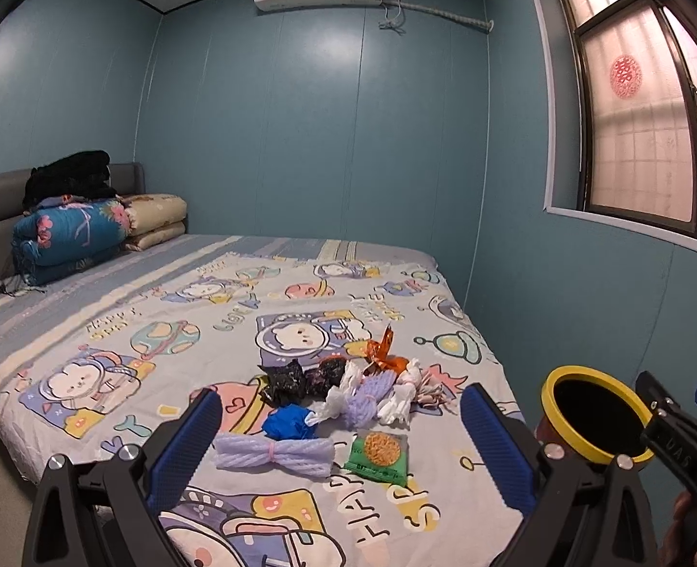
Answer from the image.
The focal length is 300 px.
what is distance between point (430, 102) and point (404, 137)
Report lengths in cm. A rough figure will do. About 31 cm.
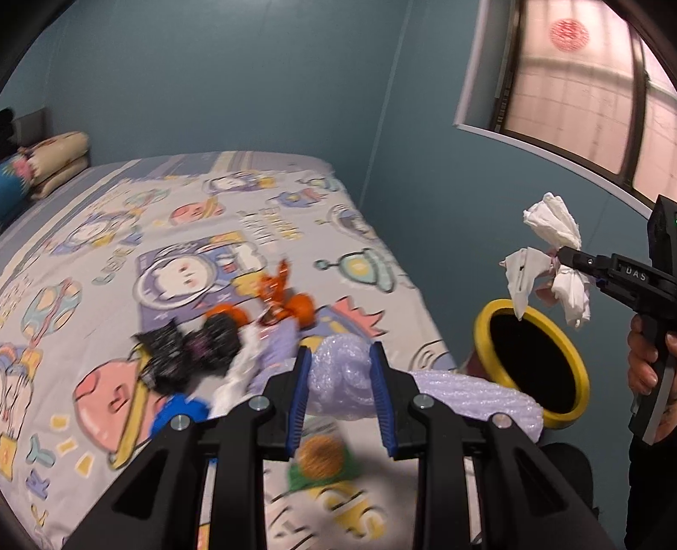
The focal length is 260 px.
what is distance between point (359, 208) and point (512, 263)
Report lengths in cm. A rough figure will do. About 173 cm.
